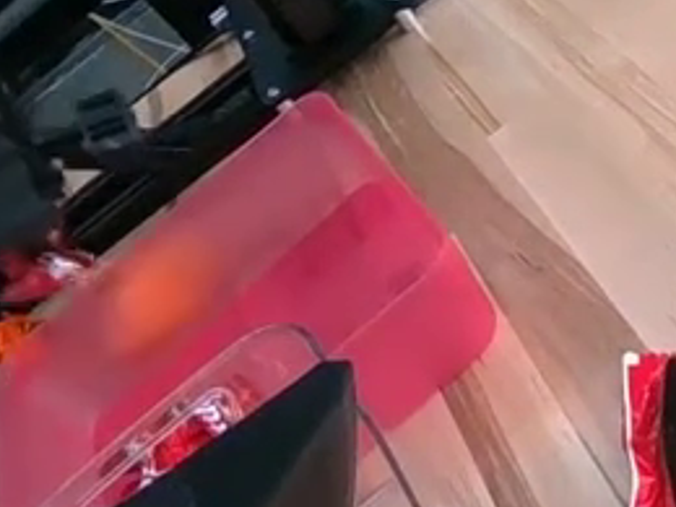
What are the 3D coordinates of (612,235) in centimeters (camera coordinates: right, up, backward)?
(12.9, 0.8, -38.2)

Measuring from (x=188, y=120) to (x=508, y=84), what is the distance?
10.45 inches

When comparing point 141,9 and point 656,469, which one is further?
point 141,9

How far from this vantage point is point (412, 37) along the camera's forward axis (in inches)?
23.28

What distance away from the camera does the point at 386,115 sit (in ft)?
1.81

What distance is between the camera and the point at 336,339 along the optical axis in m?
0.46

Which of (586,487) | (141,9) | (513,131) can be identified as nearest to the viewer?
(586,487)

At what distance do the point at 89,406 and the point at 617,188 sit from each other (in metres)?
0.34

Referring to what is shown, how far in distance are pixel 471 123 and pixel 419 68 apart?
3.32 inches

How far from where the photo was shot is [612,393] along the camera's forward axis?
33.5 cm

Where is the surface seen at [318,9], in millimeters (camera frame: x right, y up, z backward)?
(-12, 172, -600)

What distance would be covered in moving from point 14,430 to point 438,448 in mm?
247

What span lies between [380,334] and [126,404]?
237 mm

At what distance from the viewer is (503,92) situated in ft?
1.62

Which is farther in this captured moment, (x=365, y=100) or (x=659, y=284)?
(x=365, y=100)

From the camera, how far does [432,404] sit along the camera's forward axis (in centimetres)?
39.0

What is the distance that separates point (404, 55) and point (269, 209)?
156 mm

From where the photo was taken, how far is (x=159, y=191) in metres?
0.66

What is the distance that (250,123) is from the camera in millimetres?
631

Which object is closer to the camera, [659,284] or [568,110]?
[659,284]

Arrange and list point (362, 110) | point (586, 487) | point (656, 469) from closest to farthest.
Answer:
point (656, 469), point (586, 487), point (362, 110)

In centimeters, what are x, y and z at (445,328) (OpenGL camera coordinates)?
(4.9, -3.3, -36.9)

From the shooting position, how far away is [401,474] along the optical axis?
0.38 m
